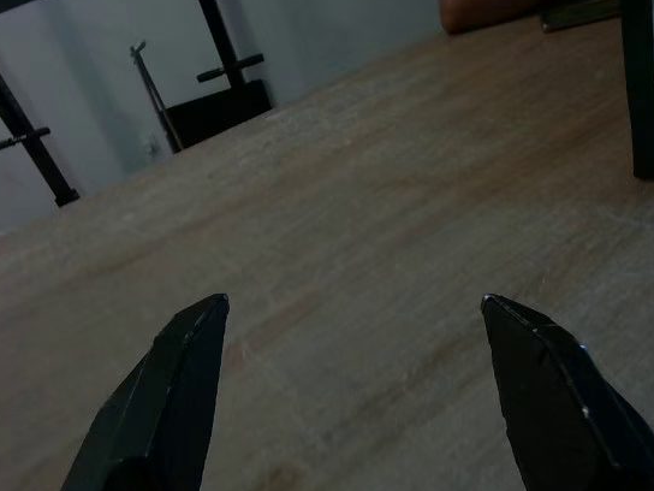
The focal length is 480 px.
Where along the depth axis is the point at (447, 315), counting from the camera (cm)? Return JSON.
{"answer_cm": 24.7}

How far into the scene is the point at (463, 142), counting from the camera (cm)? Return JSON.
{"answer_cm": 42.1}

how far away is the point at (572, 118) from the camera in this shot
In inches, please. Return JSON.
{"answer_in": 15.7}

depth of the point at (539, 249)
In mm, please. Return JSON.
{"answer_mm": 272}

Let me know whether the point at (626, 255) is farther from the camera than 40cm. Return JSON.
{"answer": false}

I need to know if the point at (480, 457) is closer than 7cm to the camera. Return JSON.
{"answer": false}

